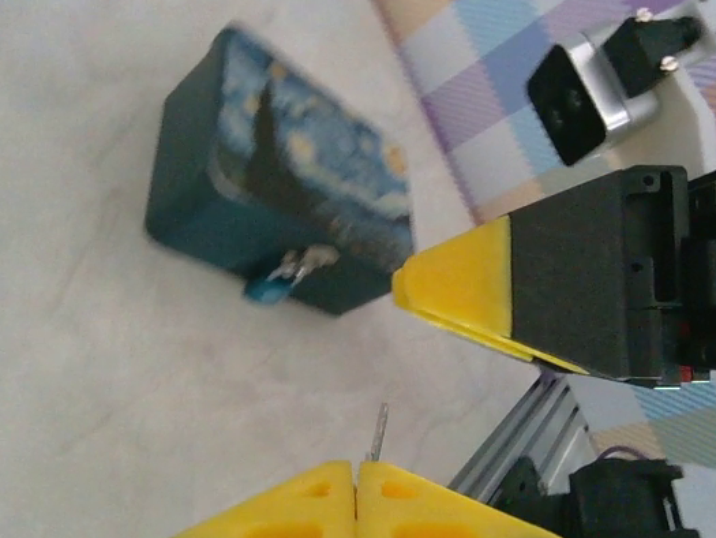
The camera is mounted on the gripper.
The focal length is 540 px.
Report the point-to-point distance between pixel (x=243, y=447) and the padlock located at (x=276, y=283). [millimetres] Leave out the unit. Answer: 102
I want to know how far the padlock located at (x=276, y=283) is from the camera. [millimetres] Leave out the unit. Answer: 343
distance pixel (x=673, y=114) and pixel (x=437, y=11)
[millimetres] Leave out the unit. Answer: 648
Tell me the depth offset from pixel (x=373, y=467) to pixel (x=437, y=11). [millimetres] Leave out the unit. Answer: 671
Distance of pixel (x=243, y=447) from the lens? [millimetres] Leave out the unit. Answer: 306
